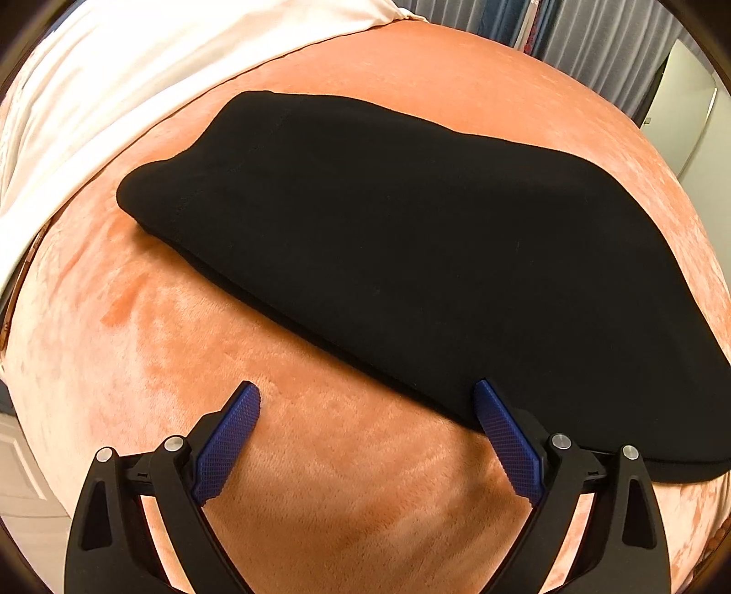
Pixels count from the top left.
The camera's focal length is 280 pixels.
Q1. Is it the case that the point at (343, 410) lies farther from the camera than the point at (520, 231)?
[A] Yes
[B] No
A1. B

Q2. Find the real distance, not the image one, between the point at (343, 410) and the point at (364, 99).
[A] 452mm
[B] 199mm
[C] 132mm
[D] 300mm
A2. D

Q3. distance from camera to the point at (409, 249)?
[A] 215mm
[B] 555mm
[C] 134mm
[D] 346mm
A3. C

Q4. Checking: how far is the point at (461, 448) from my camera right now?
[A] 71mm
[B] 105mm
A4. B

Q5. Say whether the point at (424, 379) sits closer to the lens than the point at (364, 99) does.
[A] Yes
[B] No
A5. A

Q6. Could you estimate how far the point at (359, 188) is from the camera?
[A] 301mm
[B] 144mm
A6. B

